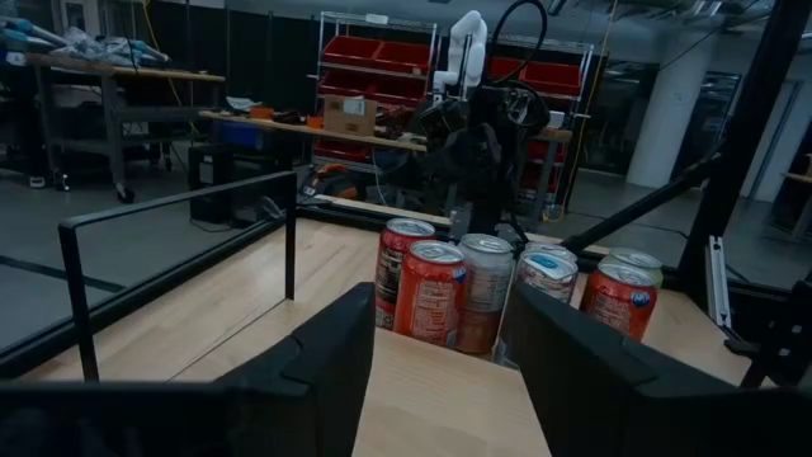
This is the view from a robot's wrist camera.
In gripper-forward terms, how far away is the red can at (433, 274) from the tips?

It's 0.247 metres.

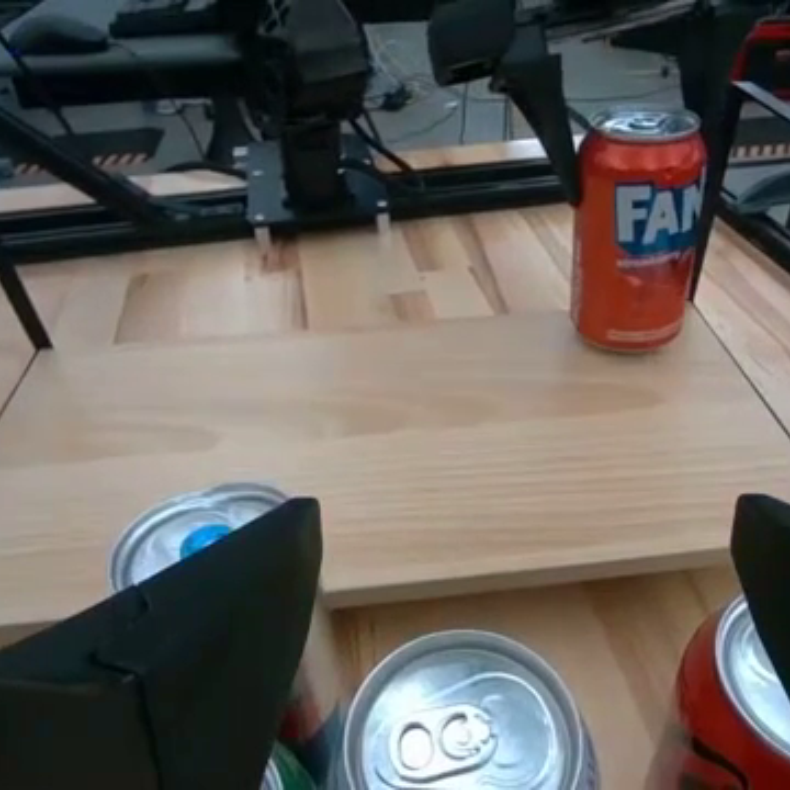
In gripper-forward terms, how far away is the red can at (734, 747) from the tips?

It's 0.029 metres.

